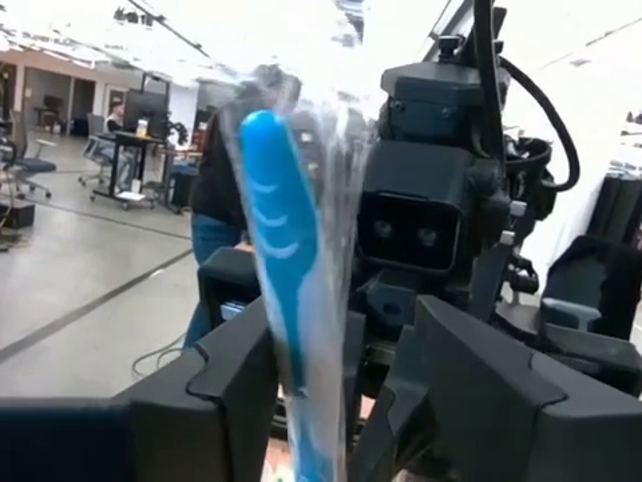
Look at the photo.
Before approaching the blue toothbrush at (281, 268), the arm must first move 15 millimetres to the left and 26 millimetres up.
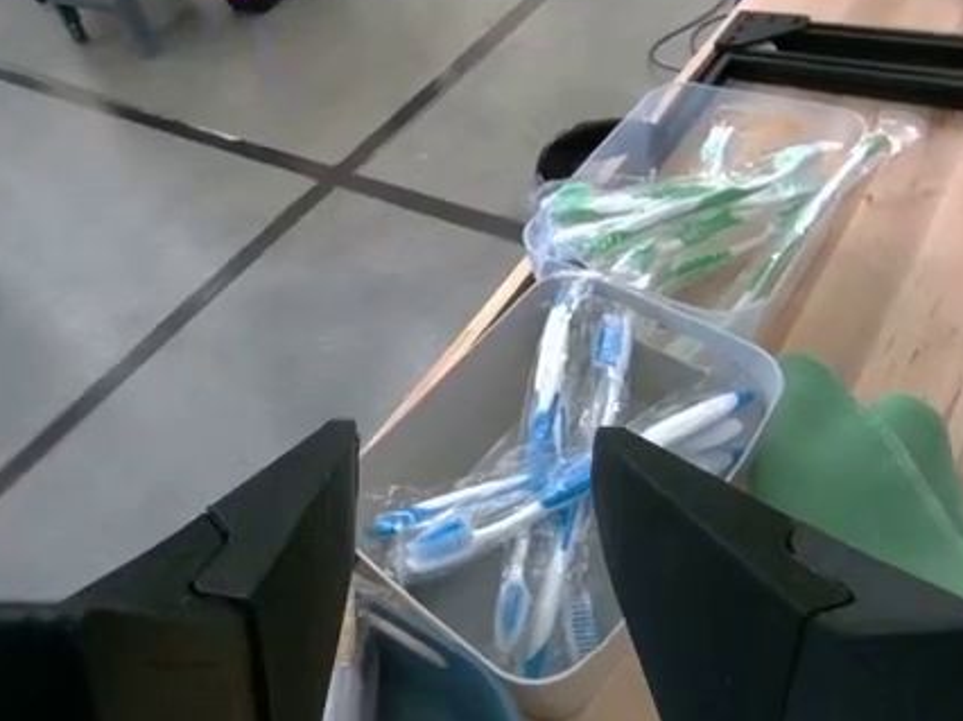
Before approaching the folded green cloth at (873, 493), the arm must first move 212 millimetres to the right and 134 millimetres down.
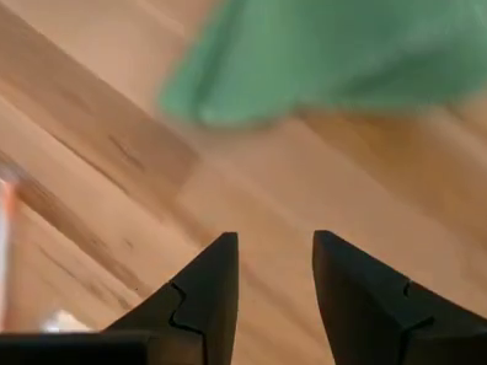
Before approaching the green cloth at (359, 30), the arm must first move 41 millimetres to the right and 55 millimetres up.
